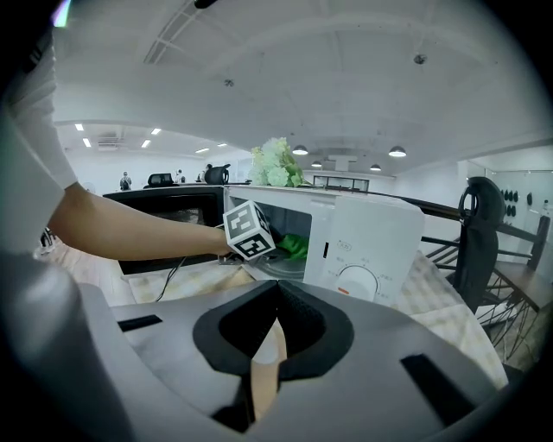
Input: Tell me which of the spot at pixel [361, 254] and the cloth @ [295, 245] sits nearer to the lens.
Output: The spot at pixel [361, 254]
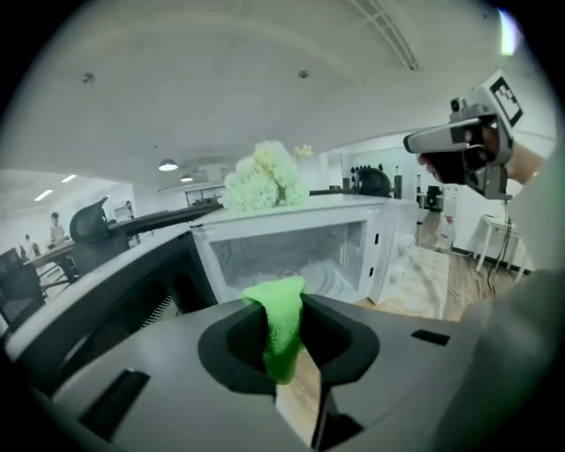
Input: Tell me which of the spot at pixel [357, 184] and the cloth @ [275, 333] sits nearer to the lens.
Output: The cloth @ [275, 333]
